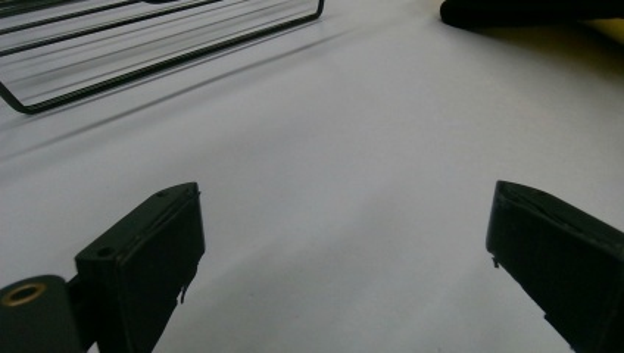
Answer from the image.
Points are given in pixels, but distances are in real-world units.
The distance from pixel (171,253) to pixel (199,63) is 0.16m.
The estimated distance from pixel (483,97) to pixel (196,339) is 0.21m.
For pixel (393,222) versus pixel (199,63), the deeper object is pixel (199,63).
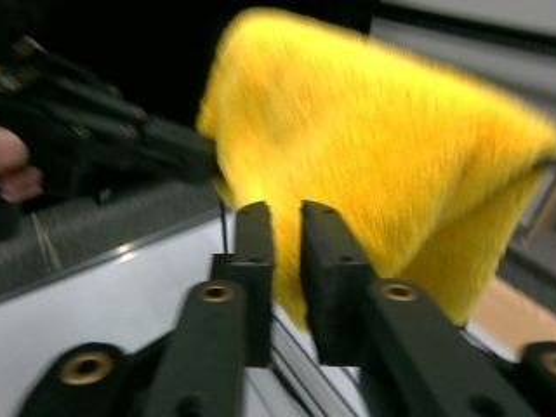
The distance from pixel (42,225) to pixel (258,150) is 1.50m.
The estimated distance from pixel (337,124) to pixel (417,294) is 0.09m.
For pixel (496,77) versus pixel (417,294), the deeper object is pixel (496,77).
